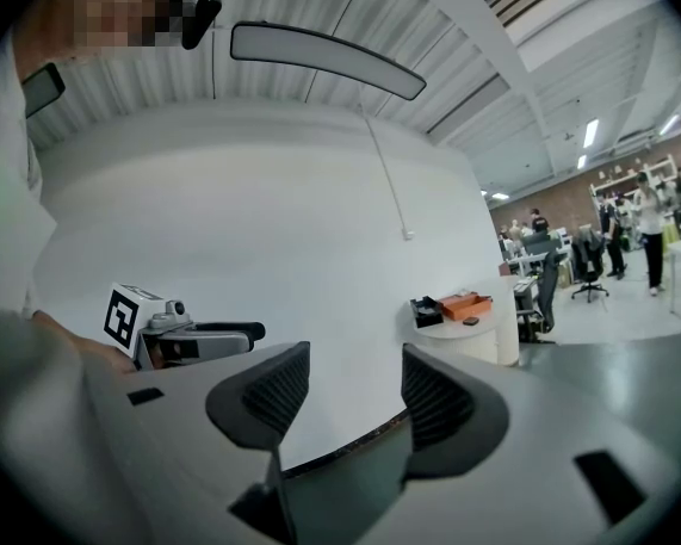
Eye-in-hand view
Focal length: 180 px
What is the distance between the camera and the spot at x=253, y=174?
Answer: The range from the camera to the spot at x=253, y=174 is 89.9 cm.
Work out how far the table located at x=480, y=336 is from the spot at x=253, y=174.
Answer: The actual distance between the table located at x=480, y=336 and the spot at x=253, y=174 is close to 145.6 cm.
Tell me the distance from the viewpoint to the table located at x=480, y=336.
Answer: The table located at x=480, y=336 is at a depth of 69.6 cm.
